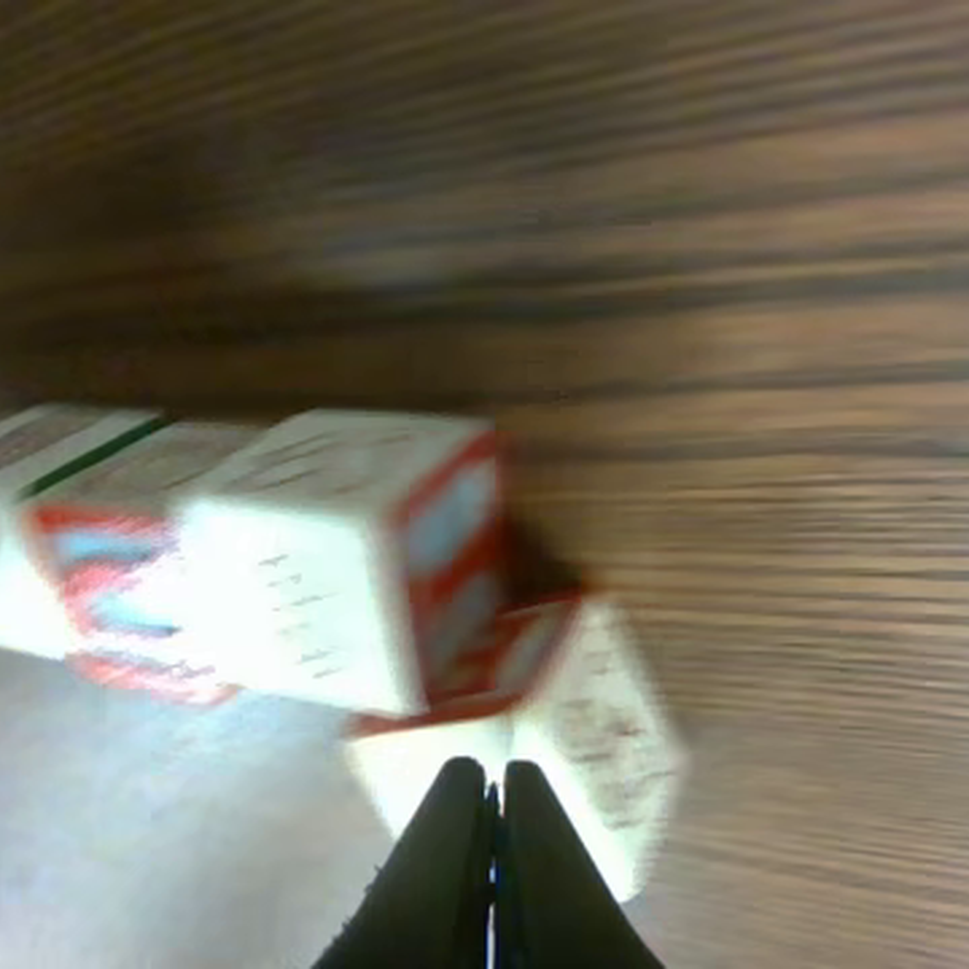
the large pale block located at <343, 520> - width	4 cm
